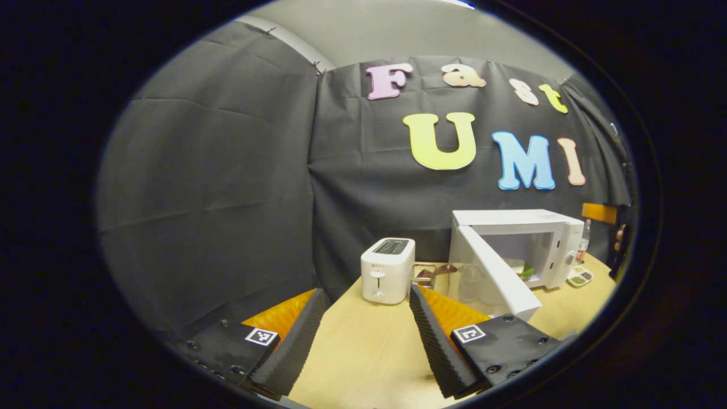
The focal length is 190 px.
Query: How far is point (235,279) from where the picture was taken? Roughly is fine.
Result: roughly 48 cm
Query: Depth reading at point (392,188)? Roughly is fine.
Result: roughly 81 cm
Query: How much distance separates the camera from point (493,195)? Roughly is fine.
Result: roughly 68 cm
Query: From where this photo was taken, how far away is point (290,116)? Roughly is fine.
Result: roughly 75 cm
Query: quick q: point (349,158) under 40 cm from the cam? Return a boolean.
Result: false
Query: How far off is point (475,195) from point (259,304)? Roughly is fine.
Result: roughly 106 cm
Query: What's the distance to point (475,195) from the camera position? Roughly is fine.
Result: roughly 71 cm
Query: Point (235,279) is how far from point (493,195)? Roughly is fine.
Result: roughly 113 cm
